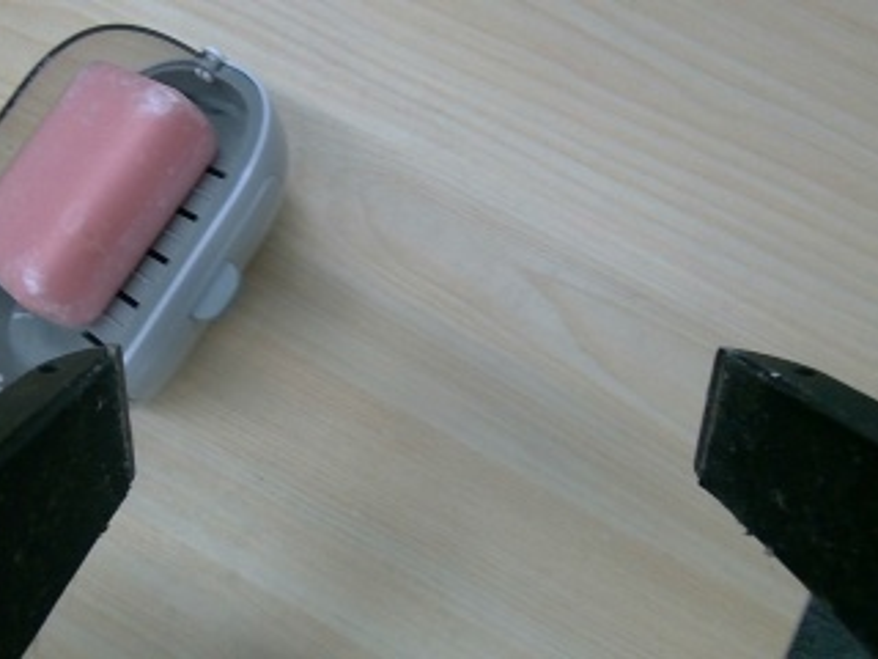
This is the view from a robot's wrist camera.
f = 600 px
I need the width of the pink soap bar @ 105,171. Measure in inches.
1.9 inches
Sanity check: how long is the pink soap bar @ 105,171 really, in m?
0.077 meters
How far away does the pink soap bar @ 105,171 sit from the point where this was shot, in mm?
175 millimeters
